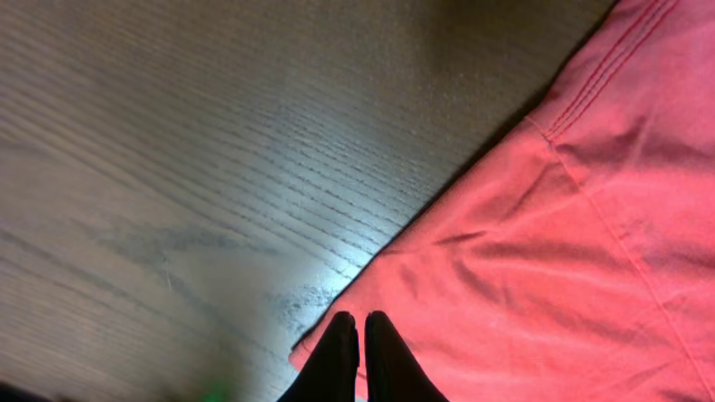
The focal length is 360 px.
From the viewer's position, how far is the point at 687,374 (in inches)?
7.85

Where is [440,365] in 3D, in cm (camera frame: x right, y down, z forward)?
(4.8, 9.8, 21.5)

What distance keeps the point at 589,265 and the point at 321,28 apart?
17.5 centimetres

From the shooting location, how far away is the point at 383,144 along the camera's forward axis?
0.583 ft

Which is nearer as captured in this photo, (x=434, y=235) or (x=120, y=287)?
(x=434, y=235)

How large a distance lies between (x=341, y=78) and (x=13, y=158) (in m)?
0.193

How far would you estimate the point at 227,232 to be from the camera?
204mm

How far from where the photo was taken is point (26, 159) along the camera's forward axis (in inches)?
7.99

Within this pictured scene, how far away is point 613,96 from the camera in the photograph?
6.21 inches

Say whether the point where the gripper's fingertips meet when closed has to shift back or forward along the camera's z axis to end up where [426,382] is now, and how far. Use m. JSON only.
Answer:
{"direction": "back", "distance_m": 0.035}

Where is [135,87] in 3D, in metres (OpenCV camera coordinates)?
(-0.114, -0.058, 0.182)

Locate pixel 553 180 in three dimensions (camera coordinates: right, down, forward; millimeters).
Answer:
(92, -10, 172)

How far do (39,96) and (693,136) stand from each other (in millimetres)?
319

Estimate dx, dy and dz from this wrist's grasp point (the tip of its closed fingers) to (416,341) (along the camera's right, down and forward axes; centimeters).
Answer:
(3.4, 4.8, 11.7)

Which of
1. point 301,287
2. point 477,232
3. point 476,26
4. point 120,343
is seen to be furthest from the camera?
point 120,343

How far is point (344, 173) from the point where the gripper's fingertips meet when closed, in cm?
10.2

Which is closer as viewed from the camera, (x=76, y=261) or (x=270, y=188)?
(x=270, y=188)

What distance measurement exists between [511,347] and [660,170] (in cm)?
11.8

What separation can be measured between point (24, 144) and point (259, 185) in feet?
0.447

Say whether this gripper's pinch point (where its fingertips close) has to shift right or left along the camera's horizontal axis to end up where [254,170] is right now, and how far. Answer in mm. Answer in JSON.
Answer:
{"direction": "left", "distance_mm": 55}

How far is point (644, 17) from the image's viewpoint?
0.484 feet

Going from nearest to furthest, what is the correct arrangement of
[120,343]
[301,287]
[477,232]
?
[477,232], [301,287], [120,343]

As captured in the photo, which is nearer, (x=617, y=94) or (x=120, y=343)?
(x=617, y=94)

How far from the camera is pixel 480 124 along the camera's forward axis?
6.66 inches

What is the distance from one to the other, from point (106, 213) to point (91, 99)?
0.065m

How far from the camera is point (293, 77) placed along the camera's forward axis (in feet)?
0.564

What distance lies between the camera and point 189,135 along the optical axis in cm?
18.7
